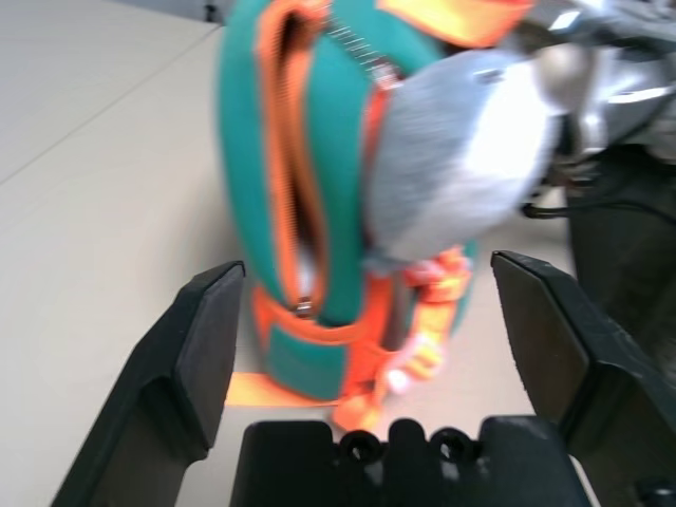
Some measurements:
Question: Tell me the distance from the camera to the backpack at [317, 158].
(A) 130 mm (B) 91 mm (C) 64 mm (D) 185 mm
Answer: (D) 185 mm

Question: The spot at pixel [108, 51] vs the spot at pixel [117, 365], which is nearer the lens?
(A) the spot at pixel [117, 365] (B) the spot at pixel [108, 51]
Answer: (A) the spot at pixel [117, 365]

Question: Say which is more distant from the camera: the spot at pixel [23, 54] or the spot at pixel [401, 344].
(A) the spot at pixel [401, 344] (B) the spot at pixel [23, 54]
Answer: (B) the spot at pixel [23, 54]

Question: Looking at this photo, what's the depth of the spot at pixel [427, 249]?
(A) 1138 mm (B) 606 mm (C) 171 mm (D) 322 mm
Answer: (C) 171 mm

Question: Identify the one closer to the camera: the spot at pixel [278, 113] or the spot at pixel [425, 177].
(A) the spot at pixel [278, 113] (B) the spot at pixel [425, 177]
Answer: (B) the spot at pixel [425, 177]

